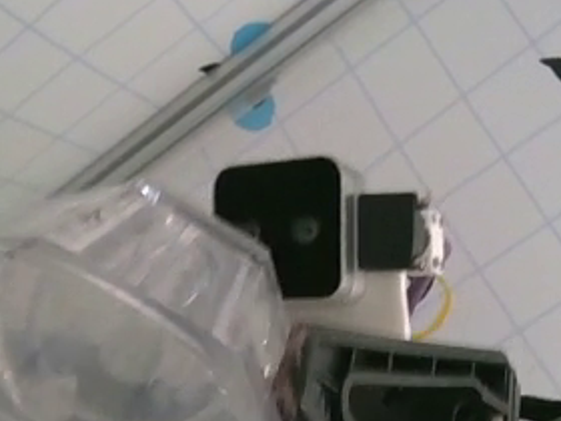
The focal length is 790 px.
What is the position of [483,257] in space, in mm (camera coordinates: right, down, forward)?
(189, 45, 738)

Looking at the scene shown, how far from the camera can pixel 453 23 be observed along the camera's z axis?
2.558ft

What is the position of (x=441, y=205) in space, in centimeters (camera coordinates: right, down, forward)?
(15.2, -0.3, 75.8)

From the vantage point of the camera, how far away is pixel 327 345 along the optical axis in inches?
5.15

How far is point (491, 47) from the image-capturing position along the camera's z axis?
0.766 meters

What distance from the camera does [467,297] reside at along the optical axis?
2.416 feet

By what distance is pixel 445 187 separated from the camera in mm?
759

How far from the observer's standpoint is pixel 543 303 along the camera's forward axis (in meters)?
0.715

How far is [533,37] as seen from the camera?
0.756 meters

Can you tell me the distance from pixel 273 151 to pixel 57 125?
215mm

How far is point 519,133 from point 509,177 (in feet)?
0.136

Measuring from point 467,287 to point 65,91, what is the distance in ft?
1.342

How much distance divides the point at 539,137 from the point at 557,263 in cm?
11.7

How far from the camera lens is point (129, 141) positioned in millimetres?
833

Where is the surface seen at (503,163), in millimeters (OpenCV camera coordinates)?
(206, -41, 746)

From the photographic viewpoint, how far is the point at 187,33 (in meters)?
0.743

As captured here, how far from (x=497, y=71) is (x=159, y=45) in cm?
31.4
